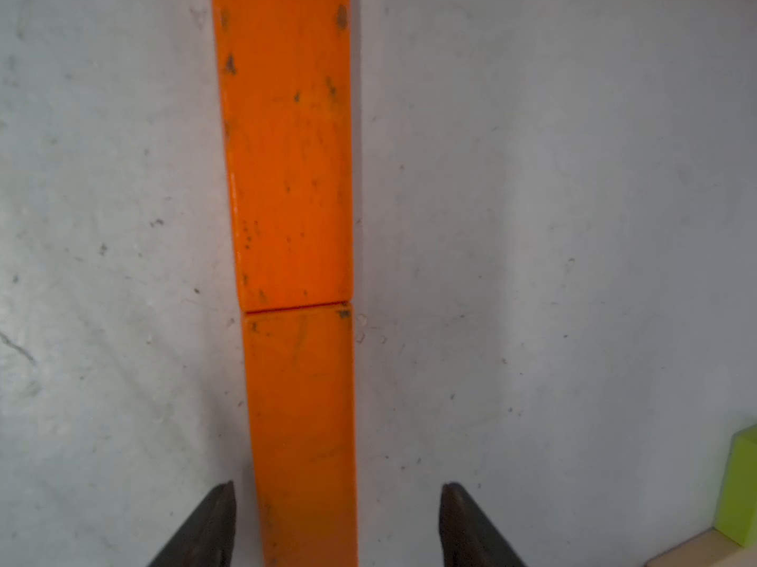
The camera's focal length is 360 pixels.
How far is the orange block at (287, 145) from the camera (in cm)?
8.1
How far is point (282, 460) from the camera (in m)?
0.09
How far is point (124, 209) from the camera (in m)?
0.08
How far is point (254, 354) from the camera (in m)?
0.09
